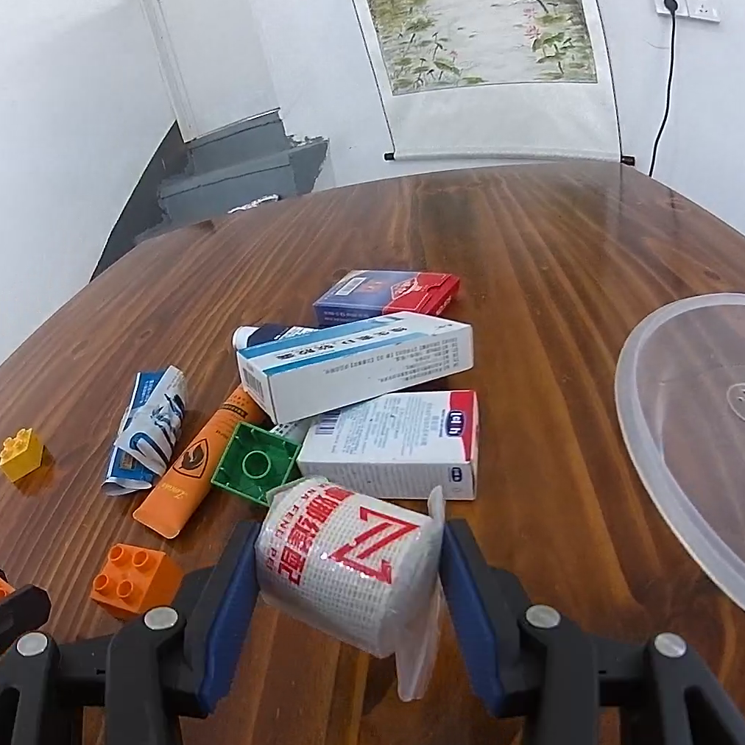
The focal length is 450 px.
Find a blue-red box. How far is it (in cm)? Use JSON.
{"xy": [364, 296], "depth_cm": 31.3}
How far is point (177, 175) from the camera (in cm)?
190.0
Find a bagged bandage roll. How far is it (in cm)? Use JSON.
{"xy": [348, 562], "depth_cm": 9.8}
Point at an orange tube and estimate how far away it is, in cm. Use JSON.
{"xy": [184, 485], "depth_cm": 21.4}
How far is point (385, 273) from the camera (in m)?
0.335
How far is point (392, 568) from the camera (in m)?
0.095
